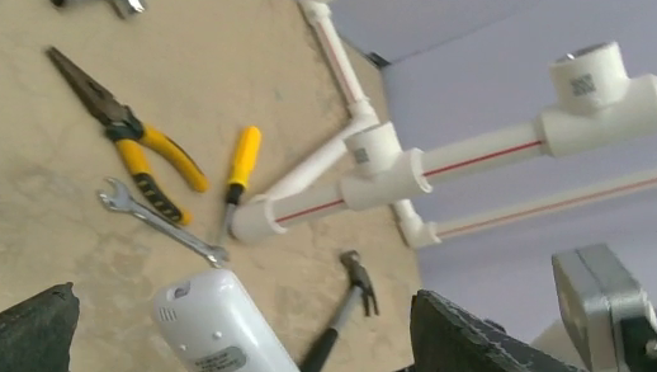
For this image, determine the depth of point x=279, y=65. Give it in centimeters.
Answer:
66.5
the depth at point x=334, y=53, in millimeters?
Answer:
774
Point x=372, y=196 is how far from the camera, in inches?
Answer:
16.2
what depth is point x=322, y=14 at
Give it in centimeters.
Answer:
76.0
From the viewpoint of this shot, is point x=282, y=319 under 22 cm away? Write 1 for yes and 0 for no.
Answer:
0
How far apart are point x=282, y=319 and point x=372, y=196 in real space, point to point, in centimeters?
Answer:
17.8
